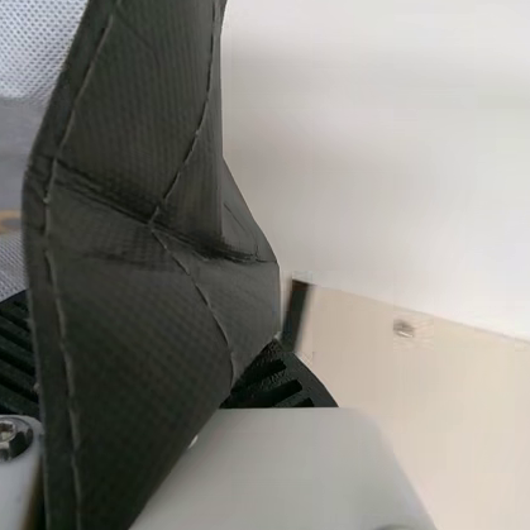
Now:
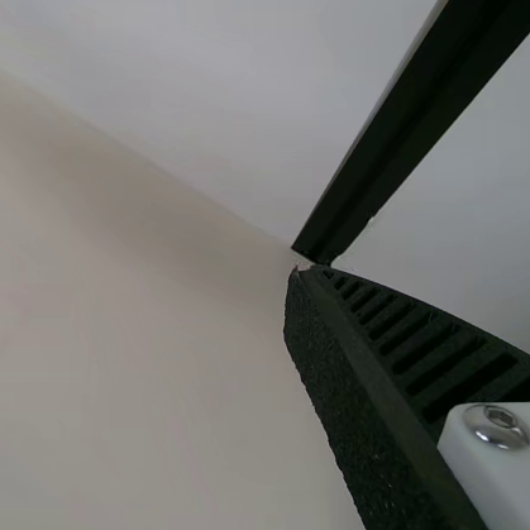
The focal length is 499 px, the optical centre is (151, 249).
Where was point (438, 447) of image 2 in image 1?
on the gripper
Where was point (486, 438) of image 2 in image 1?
on the gripper
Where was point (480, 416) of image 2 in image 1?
on the gripper
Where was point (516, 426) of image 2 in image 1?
on the gripper
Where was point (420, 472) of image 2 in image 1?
on the gripper
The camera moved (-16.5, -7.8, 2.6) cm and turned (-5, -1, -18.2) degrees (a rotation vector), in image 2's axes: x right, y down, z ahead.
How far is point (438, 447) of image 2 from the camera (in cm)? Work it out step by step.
Match in image 1: it moves with the camera, so can't triangulate
Depth by eye ≈ 6.3 cm
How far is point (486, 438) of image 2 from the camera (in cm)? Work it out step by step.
Match in image 1: it moves with the camera, so can't triangulate
Depth by eye ≈ 5.9 cm
